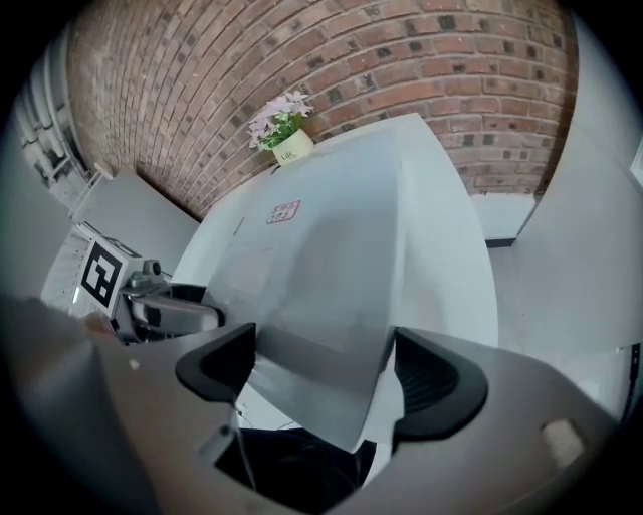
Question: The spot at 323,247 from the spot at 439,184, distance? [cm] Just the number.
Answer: 18.1

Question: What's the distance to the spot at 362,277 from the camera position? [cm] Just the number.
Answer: 8.2

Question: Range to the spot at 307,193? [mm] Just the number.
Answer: 133

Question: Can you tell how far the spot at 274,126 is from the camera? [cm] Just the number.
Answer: 30.8

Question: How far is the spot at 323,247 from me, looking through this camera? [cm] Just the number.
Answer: 10.1

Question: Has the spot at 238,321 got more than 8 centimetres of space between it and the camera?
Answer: yes

